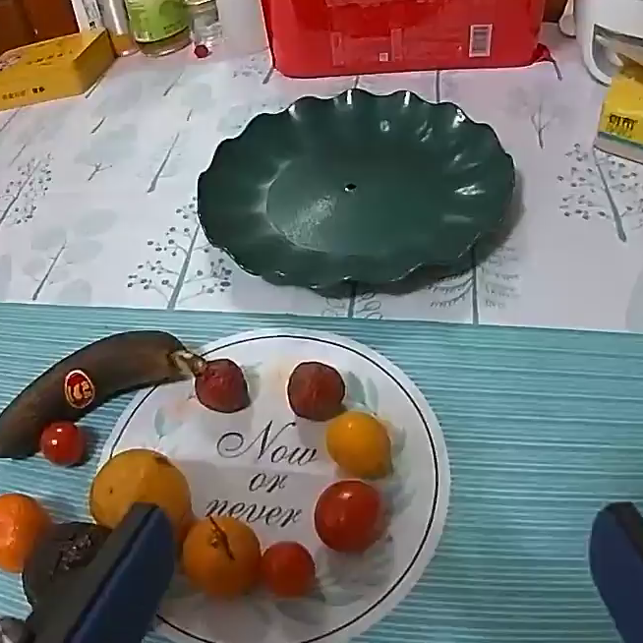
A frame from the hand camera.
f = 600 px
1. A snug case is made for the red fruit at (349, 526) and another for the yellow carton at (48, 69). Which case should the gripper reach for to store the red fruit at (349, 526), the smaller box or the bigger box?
The smaller box
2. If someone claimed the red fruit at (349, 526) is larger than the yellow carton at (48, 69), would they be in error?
Yes
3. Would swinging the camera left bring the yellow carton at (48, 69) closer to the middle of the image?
Yes
